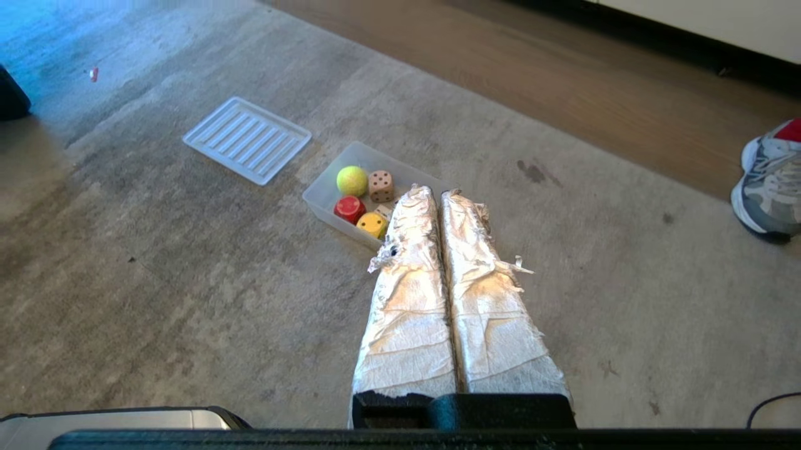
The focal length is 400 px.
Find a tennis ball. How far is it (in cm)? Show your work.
Position in the image: (352, 177)
Edge pixels: (336, 181), (367, 181)
Apparent size = 367 − 336 = 31 px
Real size ≈ 6.3 cm
Distance from the camera = focal length × real size / apparent size = 400 × 6.3 / 31 = 81.3 cm
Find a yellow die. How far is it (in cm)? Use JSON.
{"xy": [371, 222], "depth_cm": 77.2}
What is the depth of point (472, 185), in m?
0.875
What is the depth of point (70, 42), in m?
1.222
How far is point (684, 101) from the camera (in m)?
1.004
